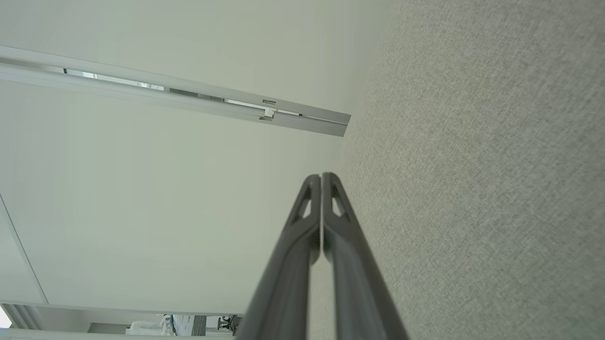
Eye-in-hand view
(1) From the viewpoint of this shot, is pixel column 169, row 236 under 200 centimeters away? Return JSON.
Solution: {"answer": true}
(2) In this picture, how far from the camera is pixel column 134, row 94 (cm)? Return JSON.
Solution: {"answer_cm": 69.6}
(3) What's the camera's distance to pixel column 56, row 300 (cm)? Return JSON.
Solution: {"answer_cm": 110.6}
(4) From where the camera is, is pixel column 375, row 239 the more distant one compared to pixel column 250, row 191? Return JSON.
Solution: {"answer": false}
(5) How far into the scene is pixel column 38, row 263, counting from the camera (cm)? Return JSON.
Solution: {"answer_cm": 98.8}
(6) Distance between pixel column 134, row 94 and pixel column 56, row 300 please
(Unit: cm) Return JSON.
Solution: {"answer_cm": 99.0}
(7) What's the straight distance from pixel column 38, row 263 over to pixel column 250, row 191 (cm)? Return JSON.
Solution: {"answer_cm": 82.0}
